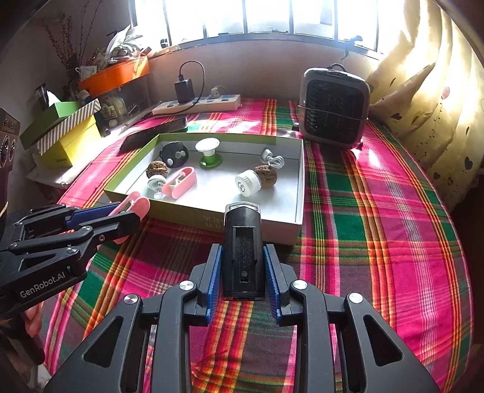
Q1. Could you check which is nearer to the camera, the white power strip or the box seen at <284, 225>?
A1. The box.

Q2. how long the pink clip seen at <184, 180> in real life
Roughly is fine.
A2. 2in.

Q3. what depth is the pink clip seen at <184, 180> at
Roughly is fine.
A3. 9in.

